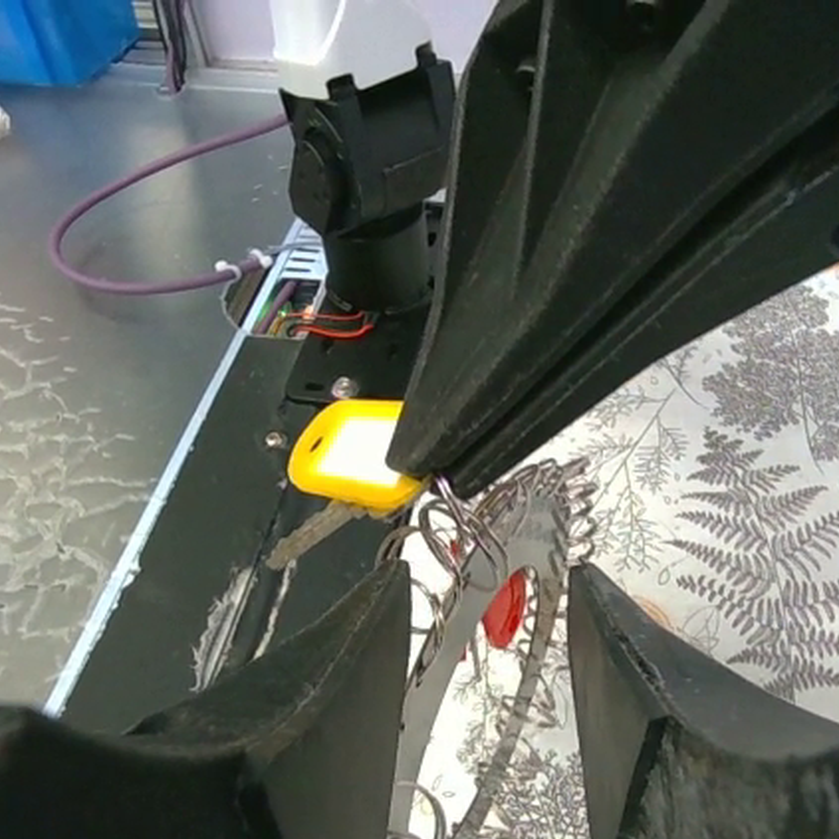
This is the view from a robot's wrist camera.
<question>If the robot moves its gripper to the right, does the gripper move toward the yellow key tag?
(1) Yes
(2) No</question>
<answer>(2)</answer>
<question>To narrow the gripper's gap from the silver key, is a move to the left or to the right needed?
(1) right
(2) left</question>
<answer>(2)</answer>
